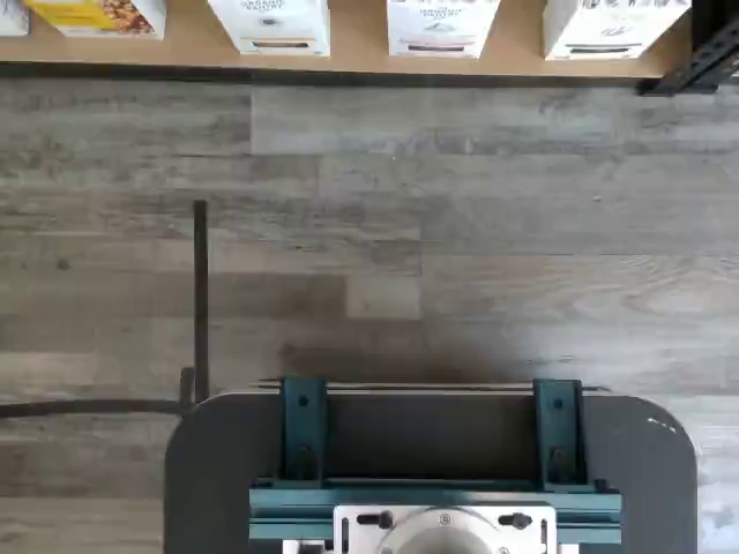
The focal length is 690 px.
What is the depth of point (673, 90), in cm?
95.6
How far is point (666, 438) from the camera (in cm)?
65.5
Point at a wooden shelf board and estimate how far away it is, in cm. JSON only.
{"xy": [196, 40], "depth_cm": 92.7}
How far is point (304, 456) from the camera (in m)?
0.64
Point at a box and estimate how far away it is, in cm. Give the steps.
Pixel: (583, 29)
Opposite edges: (544, 30), (666, 30)
Size in pixels = 666 - 544 = 122 px
Real size ≈ 14.4 cm
Distance = focal length · real size / size in pixels = 690 · 14.4 / 122 = 81.4 cm
